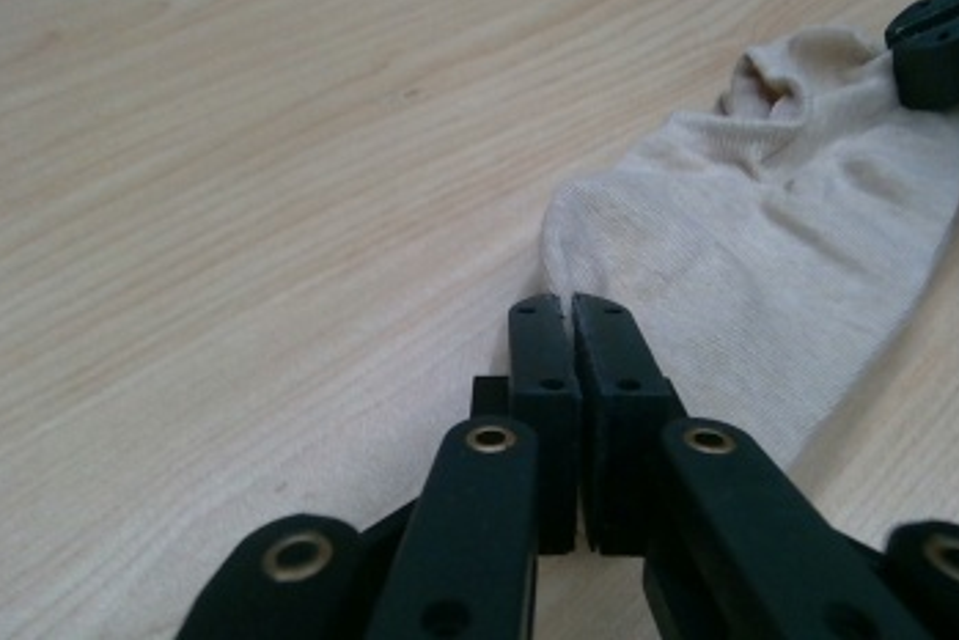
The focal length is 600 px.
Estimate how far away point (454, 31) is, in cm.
23.8
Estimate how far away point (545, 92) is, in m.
0.22
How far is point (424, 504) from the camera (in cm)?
6.2
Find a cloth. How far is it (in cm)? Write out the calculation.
Pixel: (759, 232)
Opposite edges: (665, 126), (903, 321)
Size in pixels = √((903 - 665)² + (321 - 126)²) = 308 px
Real size ≈ 8.5 cm
Depth = focal length · real size / size in pixels = 600 · 8.5 / 308 = 16.6 cm
